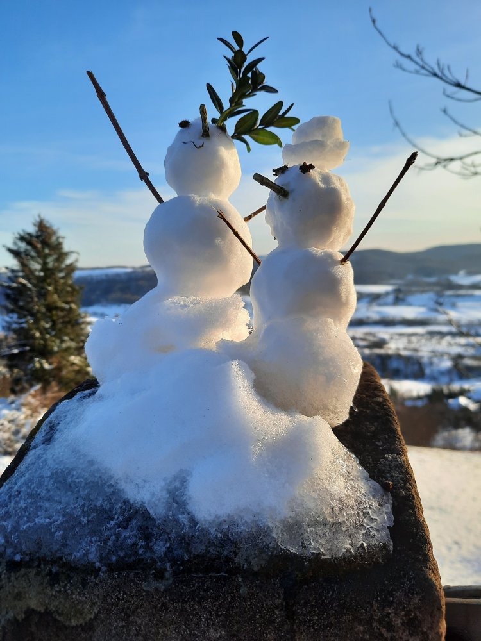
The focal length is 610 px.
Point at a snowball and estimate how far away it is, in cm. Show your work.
Position in the image: (162, 331)
Endpoints: (86, 353), (244, 308)
Span in the image = sqrt((244 - 86)**2 + (353 - 308)**2) = 164 px
True span ~ 11.2 cm
Depth = focal length * true span / span in the image = 610 * 11.2 / 164 = 41.7 cm
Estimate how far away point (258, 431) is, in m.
0.352
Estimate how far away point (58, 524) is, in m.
0.352
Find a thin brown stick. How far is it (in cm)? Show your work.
Position in the image: (122, 138)
Endpoints: (88, 71), (158, 202)
Span in the image = sqrt((158 - 88)**2 + (202 - 71)**2) = 149 px
True span ~ 11.3 cm
Depth = focal length * true span / span in the image = 610 * 11.3 / 149 = 46.3 cm
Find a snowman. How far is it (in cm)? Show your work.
Position in the image: (307, 283)
Endpoints: (302, 413), (312, 118)
Span in the image = sqrt((312 - 302)**2 + (413 - 118)**2) = 295 px
True span ~ 19.2 cm
Depth = focal length * true span / span in the image = 610 * 19.2 / 295 = 39.7 cm
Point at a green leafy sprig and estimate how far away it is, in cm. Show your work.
Position in the image: (246, 90)
Endpoints: (232, 31), (264, 144)
Span in the image = sqrt((264 - 232)**2 + (144 - 31)**2) = 117 px
True span ~ 8.4 cm
Depth = focal length * true span / span in the image = 610 * 8.4 / 117 = 43.8 cm
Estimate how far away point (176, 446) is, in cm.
35.1
